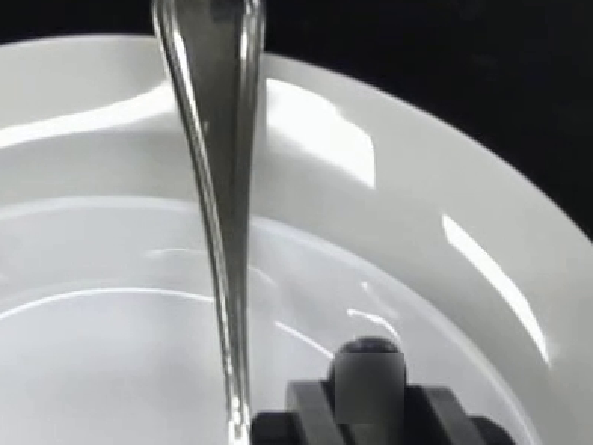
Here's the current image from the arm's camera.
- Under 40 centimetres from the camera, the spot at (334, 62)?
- yes
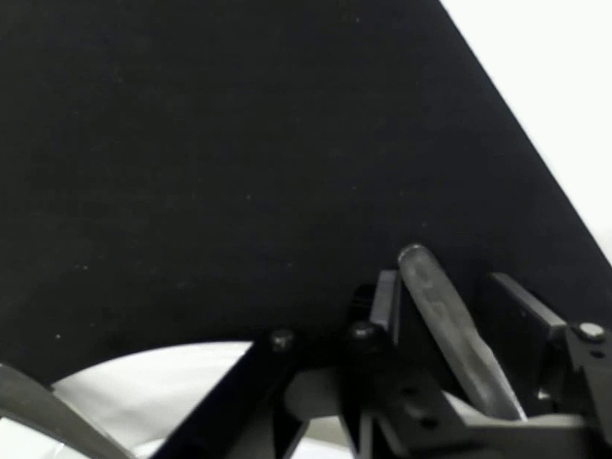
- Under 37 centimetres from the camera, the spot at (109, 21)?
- yes
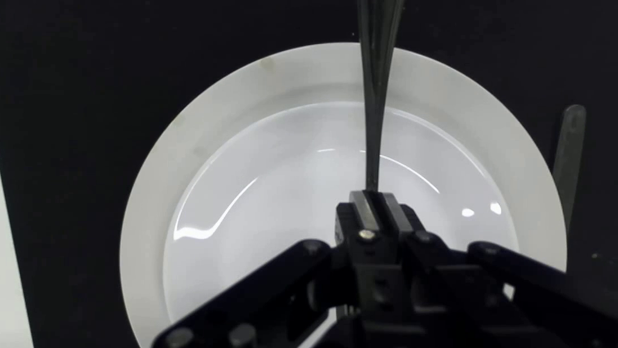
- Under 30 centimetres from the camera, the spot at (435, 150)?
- yes
